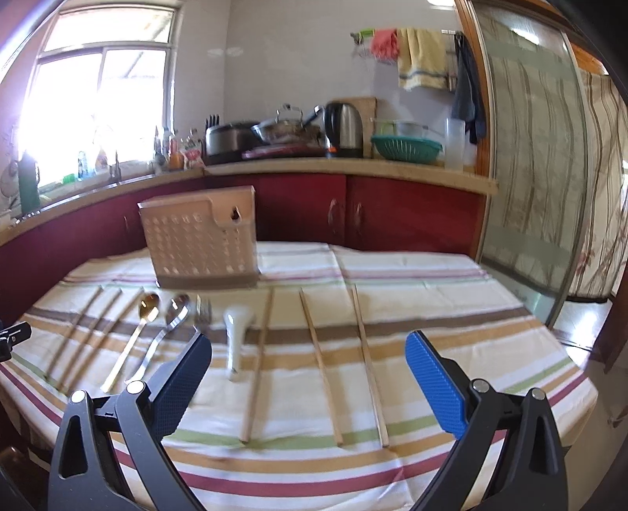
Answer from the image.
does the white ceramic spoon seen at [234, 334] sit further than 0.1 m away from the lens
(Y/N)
Y
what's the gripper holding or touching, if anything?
it isn't holding anything.
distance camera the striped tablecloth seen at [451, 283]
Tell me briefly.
I'd say 0.377 m.
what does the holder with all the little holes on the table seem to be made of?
beige or pinkish plastic
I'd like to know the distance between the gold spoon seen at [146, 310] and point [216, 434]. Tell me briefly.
I get 0.219 m.
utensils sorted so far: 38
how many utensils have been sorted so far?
38 utensils have been sorted so far.
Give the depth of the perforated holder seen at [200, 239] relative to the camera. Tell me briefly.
About 0.328 m.
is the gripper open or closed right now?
the gripper is open.
